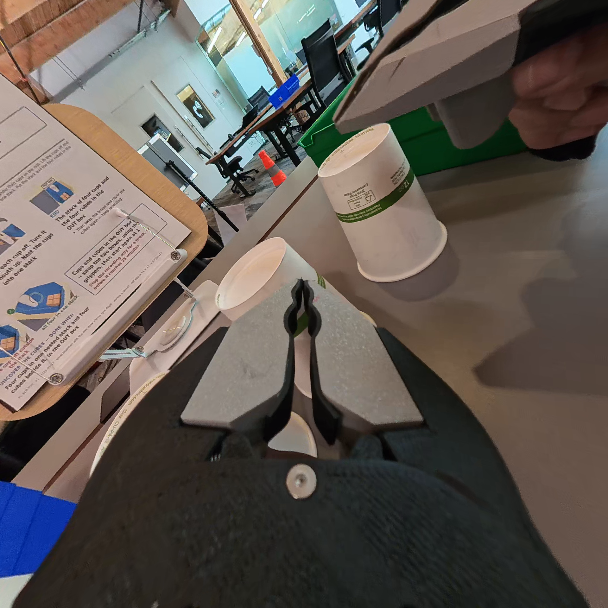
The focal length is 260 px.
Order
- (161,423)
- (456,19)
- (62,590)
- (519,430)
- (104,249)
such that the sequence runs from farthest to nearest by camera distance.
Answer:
(104,249)
(519,430)
(456,19)
(161,423)
(62,590)

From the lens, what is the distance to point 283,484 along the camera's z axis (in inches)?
1.96

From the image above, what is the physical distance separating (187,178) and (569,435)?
2017mm

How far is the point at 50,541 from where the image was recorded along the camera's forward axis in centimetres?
23.1

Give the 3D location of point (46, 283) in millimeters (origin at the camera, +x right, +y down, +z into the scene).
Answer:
(-301, -24, 299)

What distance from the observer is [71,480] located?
364 mm

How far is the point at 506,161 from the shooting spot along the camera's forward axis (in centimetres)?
25.1

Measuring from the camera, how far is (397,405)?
0.225 ft

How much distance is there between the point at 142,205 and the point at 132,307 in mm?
136

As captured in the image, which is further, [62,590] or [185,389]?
[185,389]

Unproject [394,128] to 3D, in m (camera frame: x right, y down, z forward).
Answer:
(0.101, -0.196, 0.284)

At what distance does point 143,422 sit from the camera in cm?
6.4

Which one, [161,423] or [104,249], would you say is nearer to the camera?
[161,423]

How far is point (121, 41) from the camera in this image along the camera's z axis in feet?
15.882

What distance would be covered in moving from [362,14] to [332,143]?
3716mm

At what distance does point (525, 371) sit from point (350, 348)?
0.124 metres

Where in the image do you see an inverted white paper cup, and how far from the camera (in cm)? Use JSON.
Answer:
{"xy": [260, 276], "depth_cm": 15.6}

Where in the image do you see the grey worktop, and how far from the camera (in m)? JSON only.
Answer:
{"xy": [493, 296], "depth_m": 0.179}

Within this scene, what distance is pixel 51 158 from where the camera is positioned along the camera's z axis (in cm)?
30.4

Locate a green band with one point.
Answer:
(381,204)
